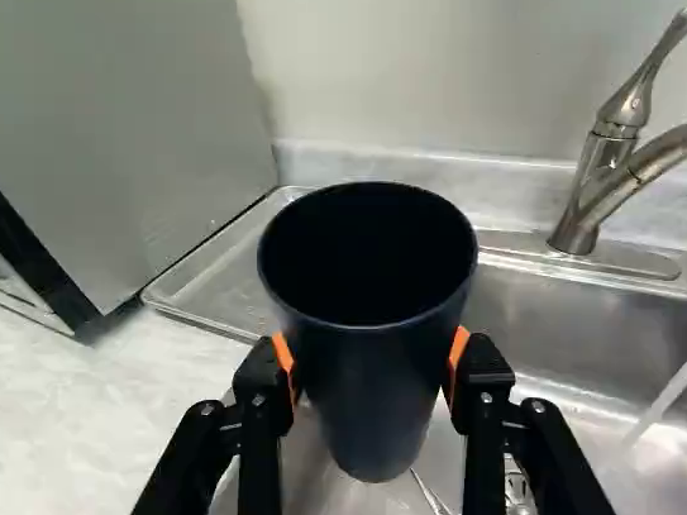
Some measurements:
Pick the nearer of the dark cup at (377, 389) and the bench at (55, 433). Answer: the dark cup
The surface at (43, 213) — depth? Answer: 28 centimeters
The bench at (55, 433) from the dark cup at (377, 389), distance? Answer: 33 centimeters
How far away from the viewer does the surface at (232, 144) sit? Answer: 46 centimeters
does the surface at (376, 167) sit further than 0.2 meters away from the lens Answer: yes
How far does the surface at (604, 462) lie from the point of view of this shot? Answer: 35 centimeters
